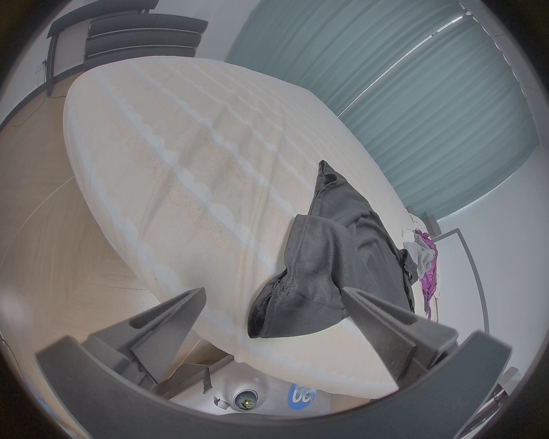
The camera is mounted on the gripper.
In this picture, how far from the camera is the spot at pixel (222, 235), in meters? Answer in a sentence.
From the lens, the spot at pixel (222, 235) is about 0.134 m away.

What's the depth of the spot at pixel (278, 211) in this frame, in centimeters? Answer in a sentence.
In camera coordinates, the spot at pixel (278, 211) has a depth of 18.5 cm.

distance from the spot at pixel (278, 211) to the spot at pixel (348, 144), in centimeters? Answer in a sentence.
The estimated distance from the spot at pixel (348, 144) to the spot at pixel (278, 211) is 70.7 cm.

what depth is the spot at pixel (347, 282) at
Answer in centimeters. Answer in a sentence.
Relative to the camera, the spot at pixel (347, 282) sits at a depth of 16.6 cm.

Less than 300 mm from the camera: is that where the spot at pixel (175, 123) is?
yes

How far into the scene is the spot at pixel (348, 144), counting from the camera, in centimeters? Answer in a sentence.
From the lens, the spot at pixel (348, 144) is about 65.6 cm away.

